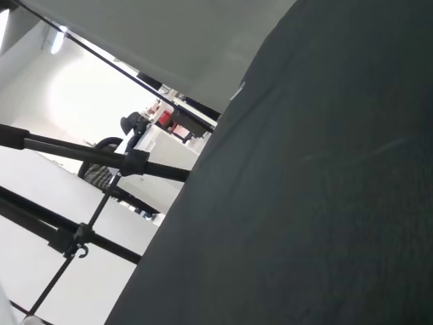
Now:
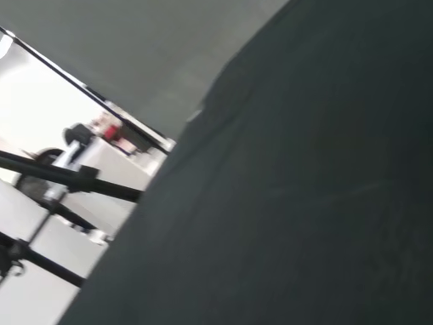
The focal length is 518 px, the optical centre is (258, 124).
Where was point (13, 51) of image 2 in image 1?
[67, 46]
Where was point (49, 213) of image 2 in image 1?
[107, 196]
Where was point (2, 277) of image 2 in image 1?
[68, 259]
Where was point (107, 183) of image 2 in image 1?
[158, 165]
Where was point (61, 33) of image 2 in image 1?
[108, 24]
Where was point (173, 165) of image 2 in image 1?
[217, 142]
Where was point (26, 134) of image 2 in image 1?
[87, 126]
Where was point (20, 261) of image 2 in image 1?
[85, 244]
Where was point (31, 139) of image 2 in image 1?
[92, 130]
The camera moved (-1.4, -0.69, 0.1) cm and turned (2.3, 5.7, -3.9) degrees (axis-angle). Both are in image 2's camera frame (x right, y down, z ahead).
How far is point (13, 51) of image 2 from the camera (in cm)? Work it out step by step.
In image 1: (67, 46)
Lens distortion: small
Corrected for the turn = (67, 46) rotated by (-2.3, -5.7, 3.9) degrees = (13, 49)
Disparity in y = 49 - 51 = -2 px, too small to triangulate
Depth ≈ 556.0 cm
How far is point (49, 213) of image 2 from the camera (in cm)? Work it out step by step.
In image 1: (107, 196)
Lens distortion: small
Corrected for the turn = (107, 196) rotated by (-2.3, -5.7, 3.9) degrees = (43, 208)
Disparity in x = 43 - 49 = -6 px, too small to triangulate
Depth ≈ 77.0 cm
